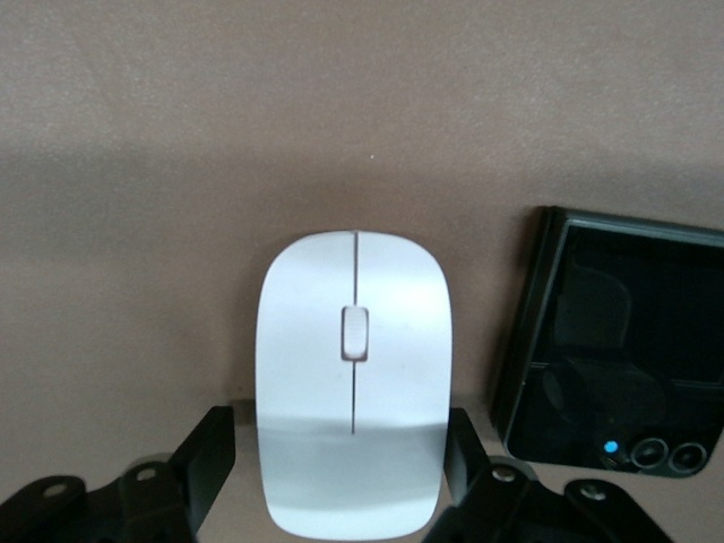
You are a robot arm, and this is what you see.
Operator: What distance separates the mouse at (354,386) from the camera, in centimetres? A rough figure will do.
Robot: 12 centimetres.
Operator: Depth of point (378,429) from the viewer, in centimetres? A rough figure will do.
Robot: 13 centimetres.
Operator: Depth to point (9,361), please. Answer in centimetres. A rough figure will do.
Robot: 14 centimetres.
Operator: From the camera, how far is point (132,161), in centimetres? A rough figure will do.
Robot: 13 centimetres.
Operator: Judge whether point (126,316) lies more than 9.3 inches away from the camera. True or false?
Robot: False.
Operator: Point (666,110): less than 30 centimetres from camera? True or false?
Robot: True.
